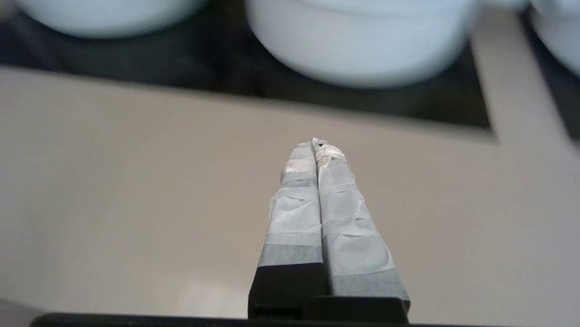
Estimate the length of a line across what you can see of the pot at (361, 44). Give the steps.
Real size: about 30.1 cm
Edges: (262, 44), (465, 44)
Size in the image = 465 - 262 = 203 px
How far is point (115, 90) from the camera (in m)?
0.400
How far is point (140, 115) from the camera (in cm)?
37.3
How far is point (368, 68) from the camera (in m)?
0.362
